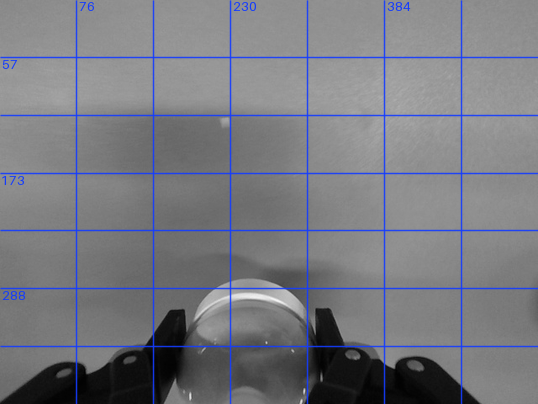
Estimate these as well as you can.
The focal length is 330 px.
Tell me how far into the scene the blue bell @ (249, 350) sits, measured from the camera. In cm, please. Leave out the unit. 12.0
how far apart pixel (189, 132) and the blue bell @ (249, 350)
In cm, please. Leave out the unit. 10.8
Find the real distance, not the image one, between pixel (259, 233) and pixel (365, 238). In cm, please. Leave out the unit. 5.8
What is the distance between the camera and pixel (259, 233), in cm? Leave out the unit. 17.8
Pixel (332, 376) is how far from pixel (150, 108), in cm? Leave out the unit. 14.6
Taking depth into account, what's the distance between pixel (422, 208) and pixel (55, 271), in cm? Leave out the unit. 20.9
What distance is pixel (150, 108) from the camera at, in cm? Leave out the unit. 16.6
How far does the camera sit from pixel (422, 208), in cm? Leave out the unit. 17.2
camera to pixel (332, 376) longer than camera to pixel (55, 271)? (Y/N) N
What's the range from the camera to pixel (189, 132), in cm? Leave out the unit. 16.8
